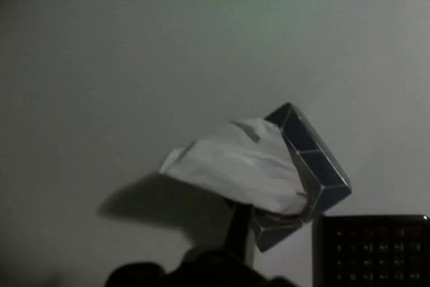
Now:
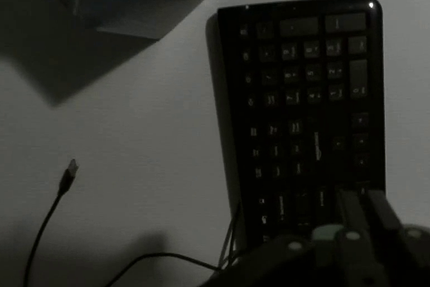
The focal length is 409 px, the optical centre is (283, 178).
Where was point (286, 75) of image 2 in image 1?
[365, 261]
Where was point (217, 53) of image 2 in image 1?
[318, 239]
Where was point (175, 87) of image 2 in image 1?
[287, 258]
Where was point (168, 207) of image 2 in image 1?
out of view
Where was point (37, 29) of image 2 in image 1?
[203, 214]
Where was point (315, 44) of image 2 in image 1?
[386, 244]
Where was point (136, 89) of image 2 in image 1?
[260, 257]
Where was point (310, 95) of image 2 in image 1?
[380, 276]
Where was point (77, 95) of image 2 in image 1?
hidden
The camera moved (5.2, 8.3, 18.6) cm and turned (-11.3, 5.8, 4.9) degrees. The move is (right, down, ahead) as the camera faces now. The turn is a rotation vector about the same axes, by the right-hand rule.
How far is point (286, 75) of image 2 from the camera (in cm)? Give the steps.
Match in image 1: (365, 261)
Lens distortion: small
Corrected for the turn = (365, 261) rotated by (11.3, -5.8, -4.9) degrees = (325, 173)
Disparity in y = 173 - 75 = 98 px
Pixels from centre = 173 - 178 = -5 px
Depth = (focal length * move down - pixels from centre * move ahead) / disparity = (409 * 8.3 - (-5) * 18.6) / 98 = (3394.7 - (-93)) / 98 = 3487.7 / 98 = 35.6 cm
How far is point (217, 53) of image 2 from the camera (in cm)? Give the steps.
Match in image 1: (318, 239)
Lens distortion: small
Corrected for the turn = (318, 239) rotated by (11.3, -5.8, -4.9) degrees = (278, 156)
Disparity in y = 156 - 53 = 103 px
Pixels from centre = 156 - 178 = -22 px
Depth = (focal length * move down - pixels from centre * move ahead) / disparity = (409 * 8.3 - (-22) * 18.6) / 103 = (3394.7 - (-409.2)) / 103 = 3803.9 / 103 = 36.9 cm
